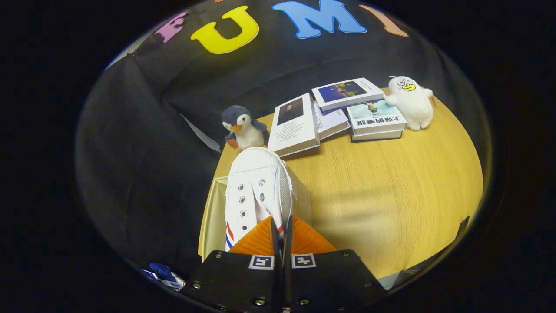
Q1. Depth estimate for pixel (x=185, y=227), please. Reply in plain English.
A1. Roughly 70 cm.

Q2. which one closer to camera, pixel (x=398, y=138) or pixel (x=196, y=227)? Reply in plain English.
A2. pixel (x=398, y=138)

Q3. How far does the camera sit from pixel (x=223, y=139)? Reply in plain English.
A3. 101 cm, roughly.

Q4. What is the distance between pixel (x=223, y=139) and pixel (x=253, y=174), measured point to point? Reply in plain English.
A4. Around 97 cm.

